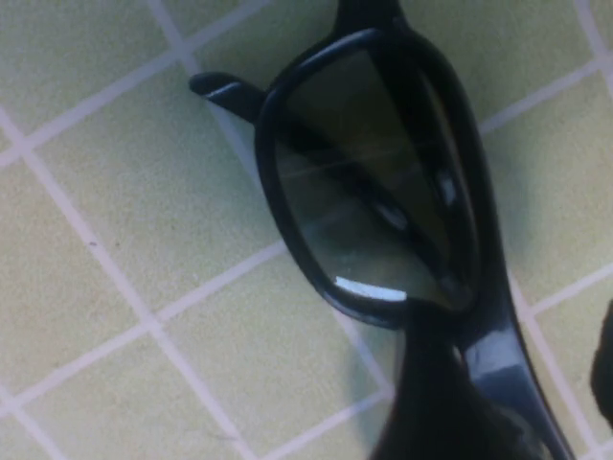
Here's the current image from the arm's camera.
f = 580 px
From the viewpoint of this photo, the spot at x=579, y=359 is 156 mm away.
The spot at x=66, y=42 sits 125 mm from the camera.
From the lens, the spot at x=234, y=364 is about 146 mm away.
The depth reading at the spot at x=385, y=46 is 126 mm.
